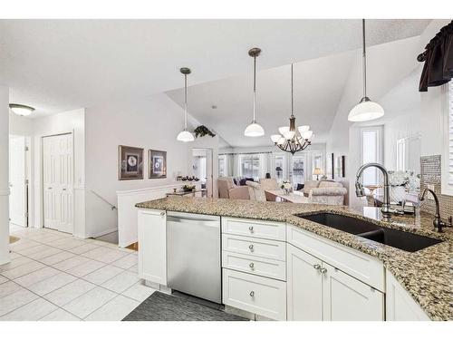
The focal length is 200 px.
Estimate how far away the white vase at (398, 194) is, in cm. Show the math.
Edges: (397, 185), (397, 203)
True size: about 15.5 cm
Apparent size = 203 - 185 = 18 px
Distance from the camera = focal length * true size / apparent size = 200 * 15.5 / 18 = 172.2 cm
